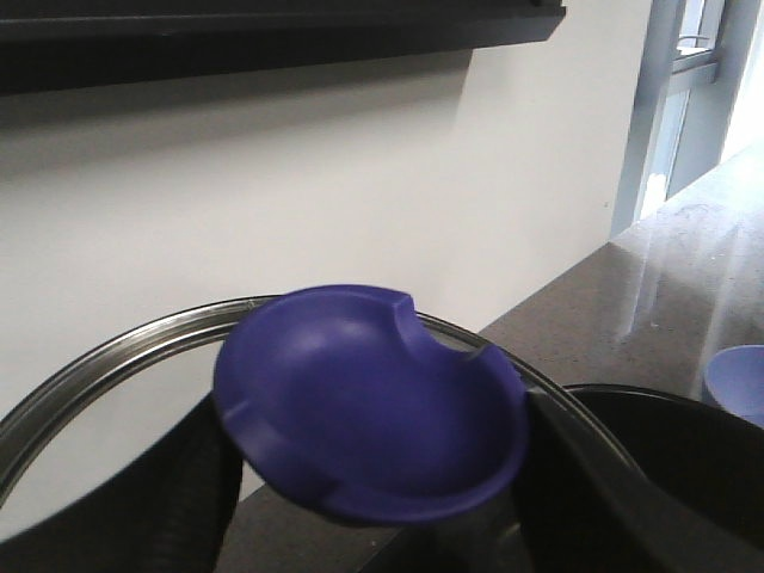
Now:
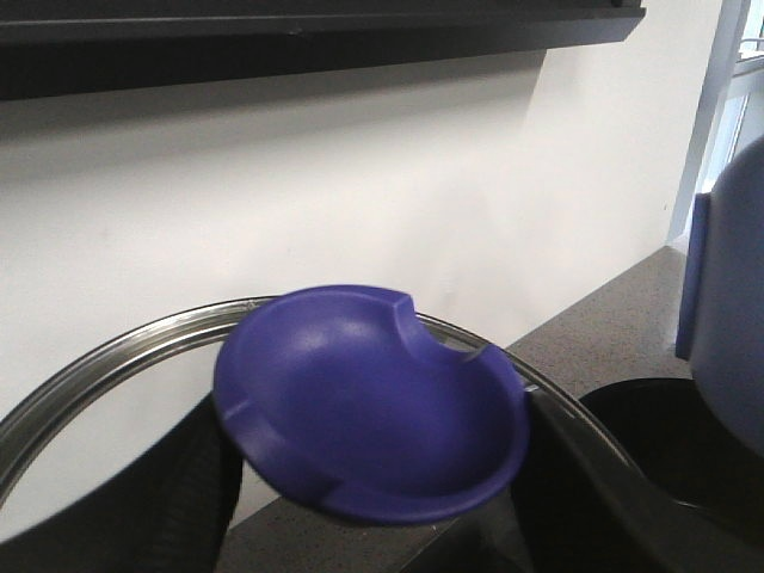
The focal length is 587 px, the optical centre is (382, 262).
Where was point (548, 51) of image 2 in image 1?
[474, 51]
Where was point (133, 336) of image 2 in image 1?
moved
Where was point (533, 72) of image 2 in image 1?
[460, 72]
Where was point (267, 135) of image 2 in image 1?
[169, 143]
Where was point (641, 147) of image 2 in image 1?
[578, 146]
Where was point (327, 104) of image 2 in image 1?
[236, 109]
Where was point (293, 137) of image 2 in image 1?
[199, 145]
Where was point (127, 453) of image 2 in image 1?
[25, 492]
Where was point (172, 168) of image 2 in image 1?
[57, 182]
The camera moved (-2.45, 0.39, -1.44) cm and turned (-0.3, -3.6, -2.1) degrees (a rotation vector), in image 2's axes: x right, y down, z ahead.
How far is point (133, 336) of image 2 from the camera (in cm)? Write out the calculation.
In image 1: it moved, so can't triangulate
Estimated depth ≈ 15.8 cm
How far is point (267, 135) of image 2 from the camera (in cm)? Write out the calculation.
In image 1: (169, 143)
Lens distortion: small
With the camera's turn undone = (169, 143) rotated by (0.3, 3.6, 2.1) degrees = (214, 135)
Parallax in x = 214 − 267 = -53 px
Pixels from centre = 214 − 382 = -168 px
Depth = (focal length × move right − pixels from centre × move ahead) ÷ parallax = (587 × (-2.45) − (-168) × (-1.44)) ÷ (-53) = (-1438.15 − 241.92) ÷ (-53) = -1680.07 ÷ (-53) = 31.7 cm
